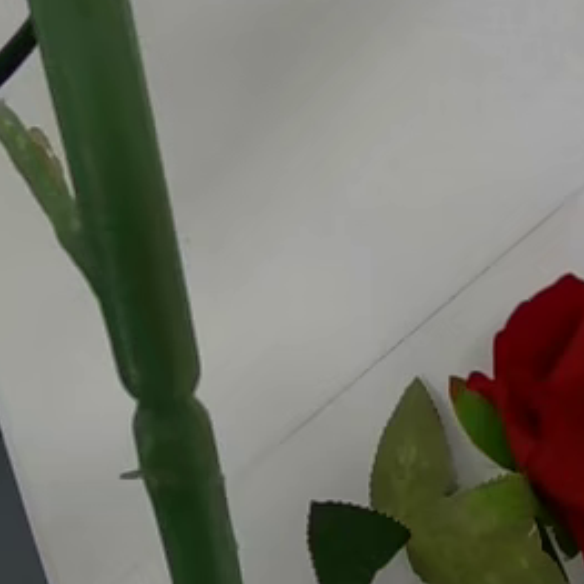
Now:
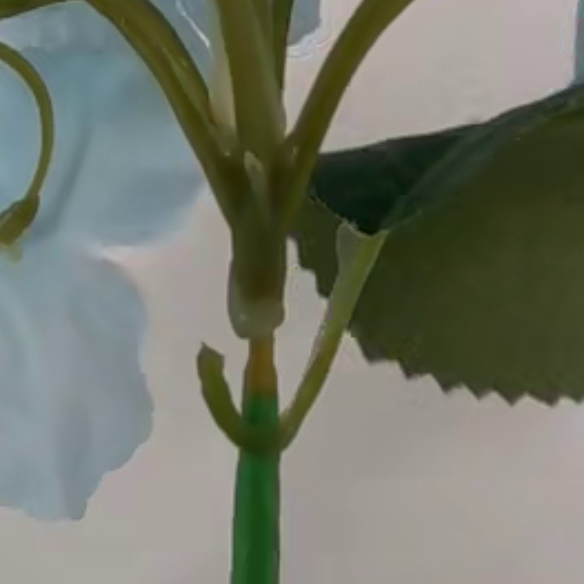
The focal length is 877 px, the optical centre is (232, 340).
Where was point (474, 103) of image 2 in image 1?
out of view
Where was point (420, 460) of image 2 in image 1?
out of view
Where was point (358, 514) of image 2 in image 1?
out of view
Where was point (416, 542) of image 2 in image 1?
out of view
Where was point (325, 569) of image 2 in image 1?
out of view
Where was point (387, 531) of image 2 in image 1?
out of view
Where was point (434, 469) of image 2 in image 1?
out of view
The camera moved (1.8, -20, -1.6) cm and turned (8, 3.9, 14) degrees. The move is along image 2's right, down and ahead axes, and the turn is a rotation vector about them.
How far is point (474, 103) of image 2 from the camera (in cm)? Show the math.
In image 1: out of view, so can't triangulate
Depth by eye ≈ 35.7 cm
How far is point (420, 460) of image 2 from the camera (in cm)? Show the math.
In image 1: out of view, so can't triangulate
Depth by eye ≈ 34.0 cm
